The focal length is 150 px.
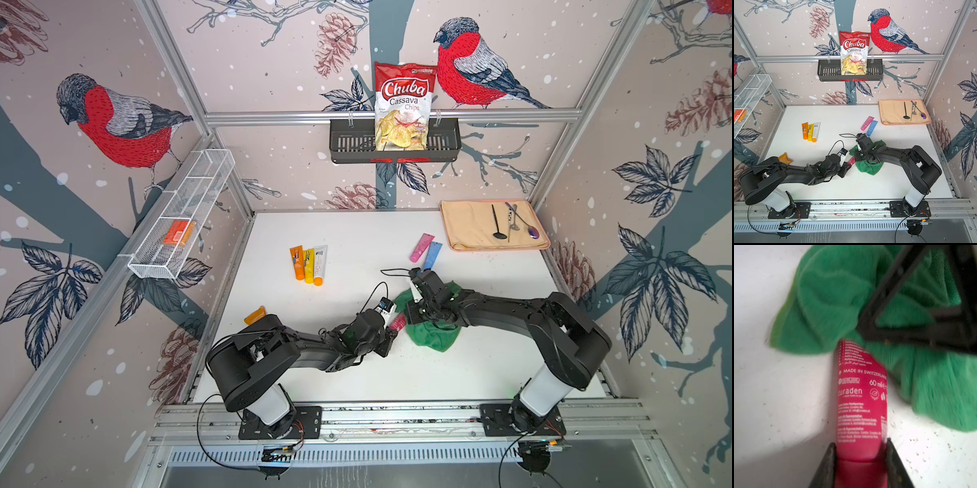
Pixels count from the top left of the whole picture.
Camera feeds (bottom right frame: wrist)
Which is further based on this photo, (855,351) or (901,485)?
(855,351)

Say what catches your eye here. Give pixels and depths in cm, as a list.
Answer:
- red toothpaste tube [861,402]: 9.1 cm
- green cloth [836,297]: 8.8 cm

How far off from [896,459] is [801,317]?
9.2cm

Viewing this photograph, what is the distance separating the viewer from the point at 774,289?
122 mm

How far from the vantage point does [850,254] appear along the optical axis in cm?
8.7

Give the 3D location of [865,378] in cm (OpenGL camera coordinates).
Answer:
(0.6, -0.7, -9.5)

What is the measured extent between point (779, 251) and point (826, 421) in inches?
5.56

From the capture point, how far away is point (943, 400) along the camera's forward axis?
9.1cm

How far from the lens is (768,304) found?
0.117m

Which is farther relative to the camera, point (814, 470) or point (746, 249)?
point (746, 249)

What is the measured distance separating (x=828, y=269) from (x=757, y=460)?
111 mm

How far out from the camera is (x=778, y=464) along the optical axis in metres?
0.092

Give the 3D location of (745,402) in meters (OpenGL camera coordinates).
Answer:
(-0.067, -0.021, -0.097)

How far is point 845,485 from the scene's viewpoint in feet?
0.265

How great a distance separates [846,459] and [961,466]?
9.3cm

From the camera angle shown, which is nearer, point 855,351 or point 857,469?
point 857,469

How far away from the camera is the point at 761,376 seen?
4.04 inches

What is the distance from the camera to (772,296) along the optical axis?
0.120m
